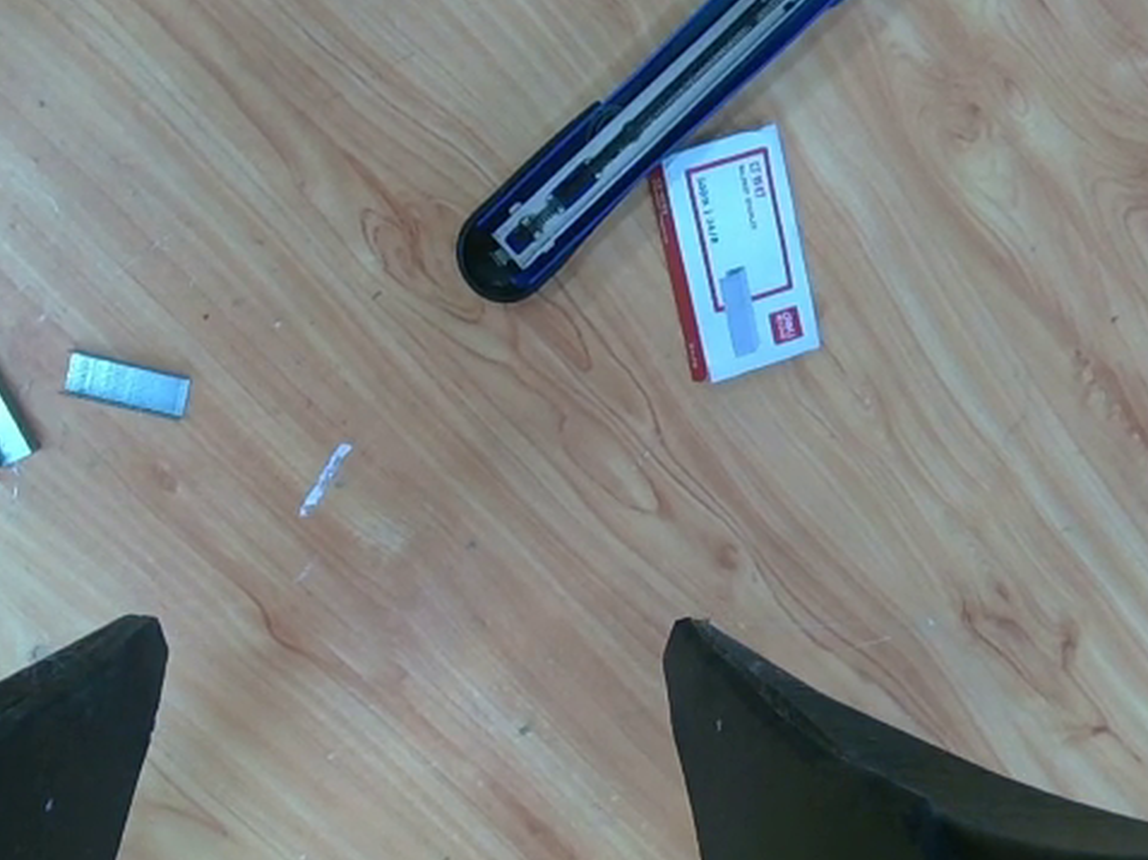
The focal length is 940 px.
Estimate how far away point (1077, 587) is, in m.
0.337
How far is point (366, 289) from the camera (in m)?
0.278
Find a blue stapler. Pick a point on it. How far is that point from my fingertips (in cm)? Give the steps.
Where the fingertips would meet: pixel (411, 640), depth ~ 14.9 cm
Blue stapler: pixel (546, 210), depth ~ 25.4 cm
Forward = object depth - fingertip depth = 25.4 - 14.9 = 10.5 cm
Right of the fingertips ~ 3.2 cm
Down from the fingertips ~ -10.3 cm
Distance = sqrt(forward**2 + right**2 + down**2) = sqrt(10.5**2 + 3.2**2 + (-10.3)**2) = 15.1 cm
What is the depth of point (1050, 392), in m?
0.319
